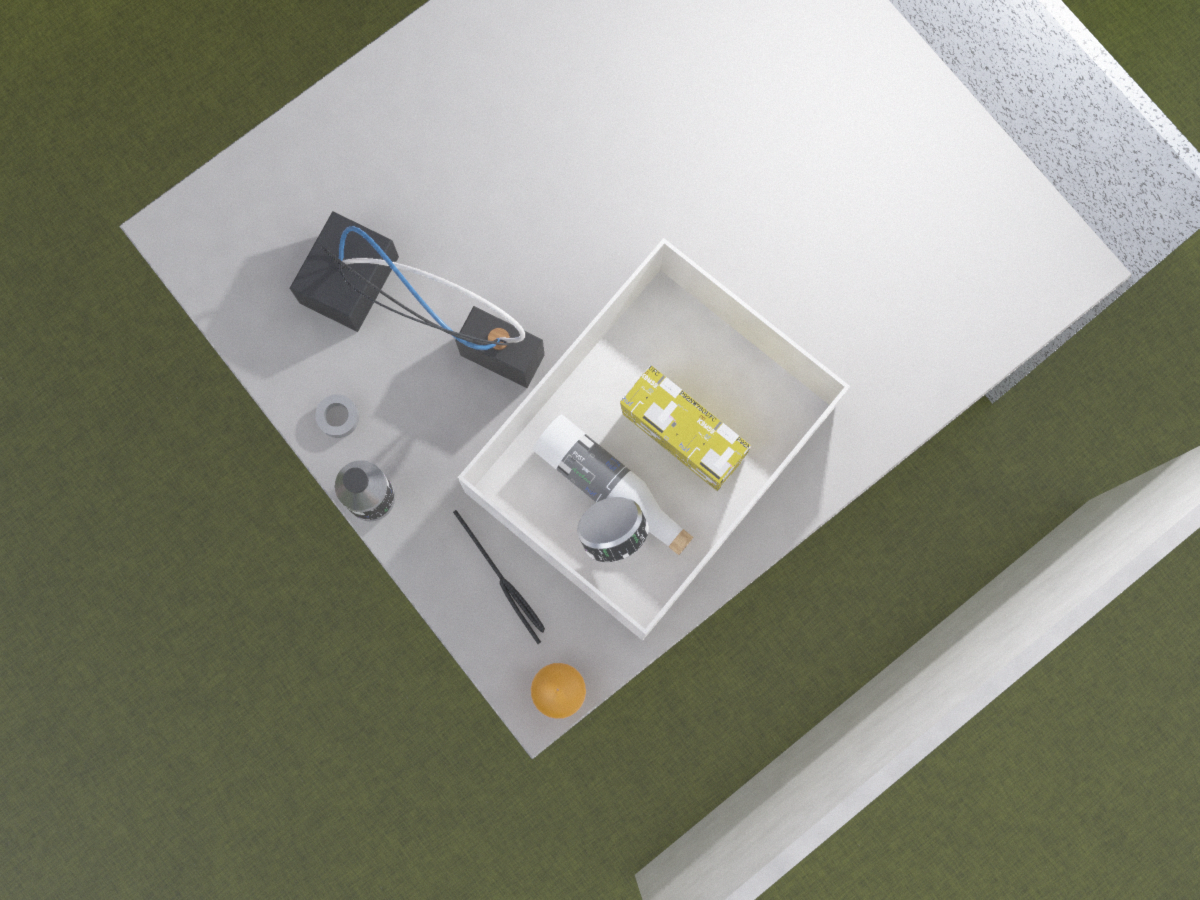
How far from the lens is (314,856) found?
2.75 m

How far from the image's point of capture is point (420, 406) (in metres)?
2.09

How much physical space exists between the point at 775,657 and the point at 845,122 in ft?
3.41

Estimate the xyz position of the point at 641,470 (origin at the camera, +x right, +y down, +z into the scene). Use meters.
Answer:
(0.054, 0.027, 2.077)

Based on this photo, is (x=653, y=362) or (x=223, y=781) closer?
(x=653, y=362)

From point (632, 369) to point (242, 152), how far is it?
608 millimetres

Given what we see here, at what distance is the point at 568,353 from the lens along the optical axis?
1984 mm

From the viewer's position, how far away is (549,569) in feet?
6.74

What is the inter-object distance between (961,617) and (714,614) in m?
0.44

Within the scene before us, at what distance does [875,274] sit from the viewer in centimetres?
212.9

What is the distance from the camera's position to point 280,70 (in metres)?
3.01

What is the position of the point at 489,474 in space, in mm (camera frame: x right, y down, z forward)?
(-144, 32, 2075)

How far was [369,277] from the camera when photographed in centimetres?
204.6

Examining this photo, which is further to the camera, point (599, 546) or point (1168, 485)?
point (1168, 485)

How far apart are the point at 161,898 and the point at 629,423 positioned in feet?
4.28

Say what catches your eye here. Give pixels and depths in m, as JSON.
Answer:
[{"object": "bottle", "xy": [604, 477], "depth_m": 2.014}, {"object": "box", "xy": [684, 428], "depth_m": 1.980}]

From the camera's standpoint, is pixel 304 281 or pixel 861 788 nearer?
pixel 861 788

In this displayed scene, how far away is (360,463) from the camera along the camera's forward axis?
6.464 feet
